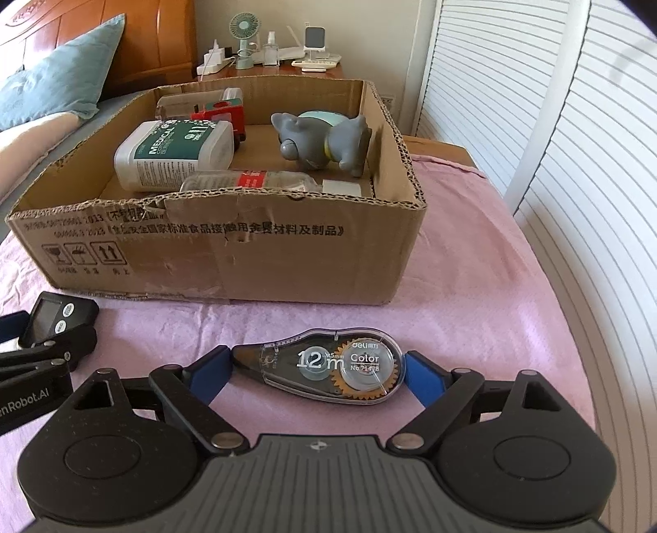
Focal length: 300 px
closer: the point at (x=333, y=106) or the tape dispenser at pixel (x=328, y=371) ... The tape dispenser at pixel (x=328, y=371).
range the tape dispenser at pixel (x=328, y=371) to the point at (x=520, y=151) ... 61.1 centimeters.
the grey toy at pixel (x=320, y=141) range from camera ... 20.8 centimeters.
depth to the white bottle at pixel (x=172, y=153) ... 18.3 centimeters.
